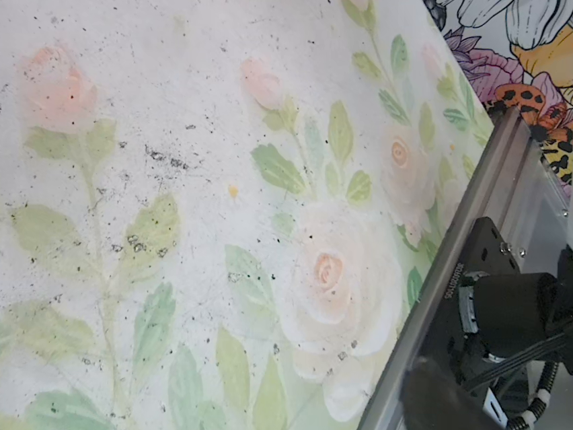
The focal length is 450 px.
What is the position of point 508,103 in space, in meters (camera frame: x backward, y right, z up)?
(-0.665, 0.284, 0.145)

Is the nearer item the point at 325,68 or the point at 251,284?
the point at 251,284

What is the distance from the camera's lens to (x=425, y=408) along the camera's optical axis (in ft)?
0.337

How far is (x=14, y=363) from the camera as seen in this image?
19.6cm

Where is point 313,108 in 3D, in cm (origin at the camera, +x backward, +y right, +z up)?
(-37.7, 2.0, 8.3)

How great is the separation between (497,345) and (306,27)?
0.953ft

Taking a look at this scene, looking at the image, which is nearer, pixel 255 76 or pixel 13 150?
pixel 13 150

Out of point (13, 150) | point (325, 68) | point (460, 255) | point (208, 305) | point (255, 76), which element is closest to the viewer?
point (13, 150)

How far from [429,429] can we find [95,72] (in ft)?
0.745

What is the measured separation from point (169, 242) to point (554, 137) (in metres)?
0.584

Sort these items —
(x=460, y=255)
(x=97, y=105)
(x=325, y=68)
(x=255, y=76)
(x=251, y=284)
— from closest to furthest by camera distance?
(x=97, y=105) < (x=251, y=284) < (x=255, y=76) < (x=325, y=68) < (x=460, y=255)

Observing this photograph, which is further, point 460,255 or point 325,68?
point 460,255

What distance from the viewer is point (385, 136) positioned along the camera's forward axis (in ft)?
1.447

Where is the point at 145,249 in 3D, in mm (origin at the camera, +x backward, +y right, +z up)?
(-251, -80, -18)

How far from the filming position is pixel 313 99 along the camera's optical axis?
1.241 feet

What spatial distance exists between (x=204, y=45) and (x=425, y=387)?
261 millimetres

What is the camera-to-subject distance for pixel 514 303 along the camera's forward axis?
0.419 m

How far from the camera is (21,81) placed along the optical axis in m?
0.211

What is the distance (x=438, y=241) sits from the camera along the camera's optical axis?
46.6 centimetres

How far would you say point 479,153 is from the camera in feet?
1.851

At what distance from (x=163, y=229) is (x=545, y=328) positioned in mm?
296

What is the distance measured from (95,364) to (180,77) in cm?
16.9

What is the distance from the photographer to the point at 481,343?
0.444 m
